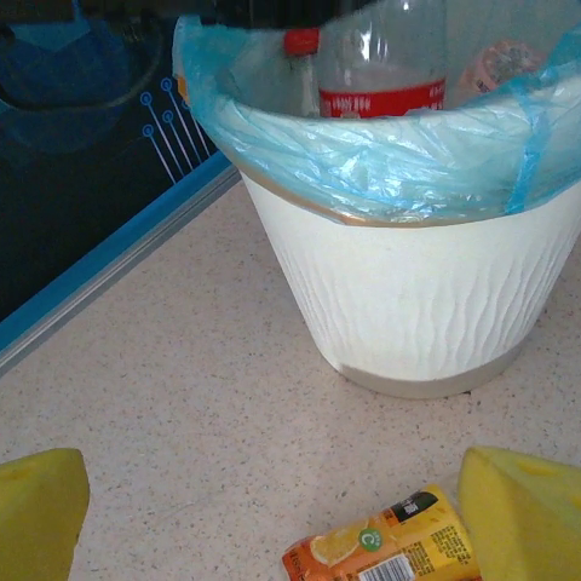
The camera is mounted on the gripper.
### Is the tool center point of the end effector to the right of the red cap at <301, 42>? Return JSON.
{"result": false}

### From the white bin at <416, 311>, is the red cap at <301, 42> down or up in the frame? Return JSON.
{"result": "up"}

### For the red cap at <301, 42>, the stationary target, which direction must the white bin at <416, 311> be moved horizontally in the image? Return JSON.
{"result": "left"}

